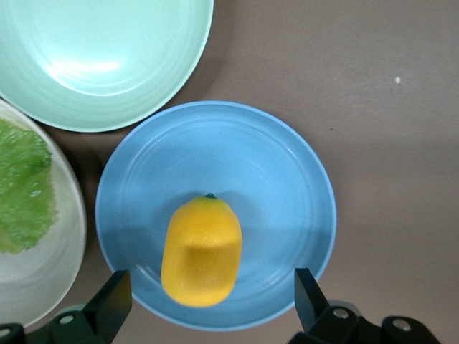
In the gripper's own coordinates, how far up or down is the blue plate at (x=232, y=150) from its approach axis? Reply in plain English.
Go 7.0 cm up.

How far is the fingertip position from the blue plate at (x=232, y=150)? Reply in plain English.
About 10.2 cm straight-line.

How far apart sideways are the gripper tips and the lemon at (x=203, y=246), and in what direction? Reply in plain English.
0.8 cm to the left or so.

